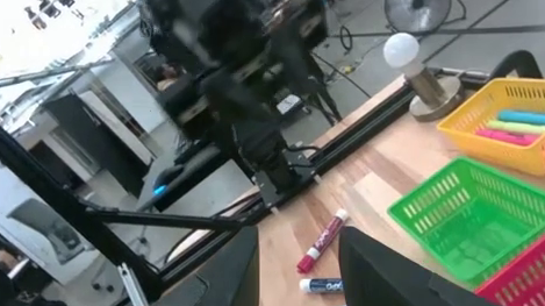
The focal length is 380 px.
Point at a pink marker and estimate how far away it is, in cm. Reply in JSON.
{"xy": [339, 216], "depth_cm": 57.9}
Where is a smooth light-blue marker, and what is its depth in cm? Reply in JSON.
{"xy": [542, 119], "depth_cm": 45.3}
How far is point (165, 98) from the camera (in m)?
0.345
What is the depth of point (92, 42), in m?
4.046
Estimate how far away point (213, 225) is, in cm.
75.4
